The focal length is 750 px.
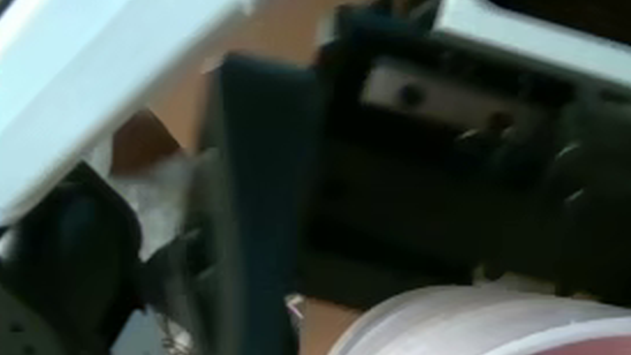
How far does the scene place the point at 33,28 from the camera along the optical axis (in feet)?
0.845

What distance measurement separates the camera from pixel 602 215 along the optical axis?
0.166 meters

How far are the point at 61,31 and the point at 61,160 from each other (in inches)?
2.11

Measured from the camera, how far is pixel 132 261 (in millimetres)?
385

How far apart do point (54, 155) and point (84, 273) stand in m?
0.078

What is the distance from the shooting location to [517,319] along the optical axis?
8.7 cm

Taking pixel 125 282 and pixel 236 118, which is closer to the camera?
pixel 236 118

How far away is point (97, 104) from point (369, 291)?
0.133 meters

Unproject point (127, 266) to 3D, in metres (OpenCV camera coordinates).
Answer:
(-0.097, 0.046, 0.379)

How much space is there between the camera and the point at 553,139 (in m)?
0.158

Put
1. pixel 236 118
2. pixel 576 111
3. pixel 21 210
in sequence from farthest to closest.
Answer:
pixel 21 210
pixel 576 111
pixel 236 118

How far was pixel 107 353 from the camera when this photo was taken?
0.354 meters

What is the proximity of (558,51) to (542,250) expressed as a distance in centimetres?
4.6

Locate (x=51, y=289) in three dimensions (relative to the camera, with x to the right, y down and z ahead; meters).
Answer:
(-0.117, 0.050, 0.325)

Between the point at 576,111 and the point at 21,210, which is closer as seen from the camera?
the point at 576,111

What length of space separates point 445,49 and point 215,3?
9.9 cm

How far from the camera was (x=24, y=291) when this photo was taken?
1.032ft

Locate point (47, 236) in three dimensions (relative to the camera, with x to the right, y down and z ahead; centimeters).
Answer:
(-12.3, 2.7, 33.6)

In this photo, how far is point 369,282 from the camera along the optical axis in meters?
0.187

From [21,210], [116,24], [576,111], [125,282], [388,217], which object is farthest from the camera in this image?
[125,282]

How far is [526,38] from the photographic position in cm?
15.8
